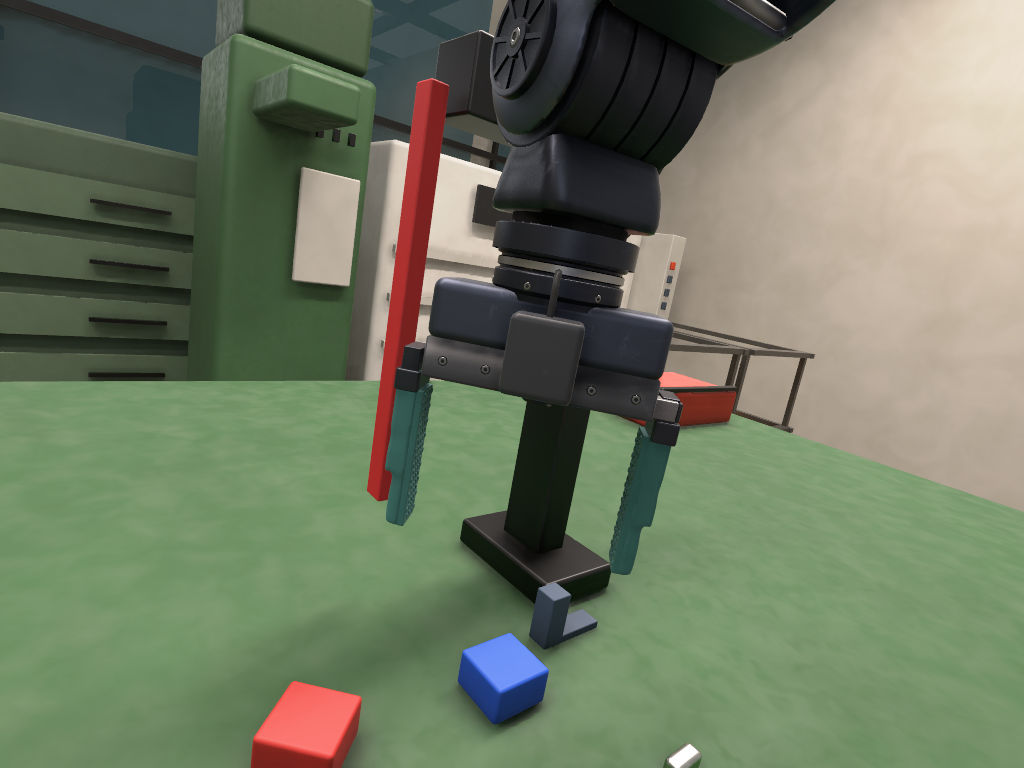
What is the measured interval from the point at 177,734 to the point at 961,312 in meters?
4.91

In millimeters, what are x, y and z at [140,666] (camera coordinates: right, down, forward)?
(-268, 203, 403)

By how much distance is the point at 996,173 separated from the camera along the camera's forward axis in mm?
3741

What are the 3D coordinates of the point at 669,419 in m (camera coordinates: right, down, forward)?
(0.075, 0.017, 0.268)

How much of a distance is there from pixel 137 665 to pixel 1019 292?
16.093 feet

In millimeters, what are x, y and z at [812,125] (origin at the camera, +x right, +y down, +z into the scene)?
(2483, -2136, 4629)

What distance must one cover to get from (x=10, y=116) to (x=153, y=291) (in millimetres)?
957

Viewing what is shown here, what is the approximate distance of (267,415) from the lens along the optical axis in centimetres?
96.6

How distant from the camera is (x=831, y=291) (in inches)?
178.18

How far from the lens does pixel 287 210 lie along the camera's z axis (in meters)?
2.76

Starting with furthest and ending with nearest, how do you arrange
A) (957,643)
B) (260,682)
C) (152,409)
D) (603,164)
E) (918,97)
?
(918,97) → (152,409) → (957,643) → (260,682) → (603,164)

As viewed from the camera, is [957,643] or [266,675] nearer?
[266,675]

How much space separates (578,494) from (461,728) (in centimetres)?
48.5

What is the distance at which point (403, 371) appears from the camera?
0.915 feet

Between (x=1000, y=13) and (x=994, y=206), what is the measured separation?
1.27m

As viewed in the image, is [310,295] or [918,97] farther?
[918,97]

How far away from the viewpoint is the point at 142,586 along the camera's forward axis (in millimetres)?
487

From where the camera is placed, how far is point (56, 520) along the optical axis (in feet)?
1.84

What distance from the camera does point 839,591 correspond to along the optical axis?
2.281ft

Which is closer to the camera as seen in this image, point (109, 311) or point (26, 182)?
point (26, 182)

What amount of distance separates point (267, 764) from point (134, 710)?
11.0 cm

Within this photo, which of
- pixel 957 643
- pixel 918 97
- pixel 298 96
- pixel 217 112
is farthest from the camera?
pixel 918 97

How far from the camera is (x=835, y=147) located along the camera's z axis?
4496 mm
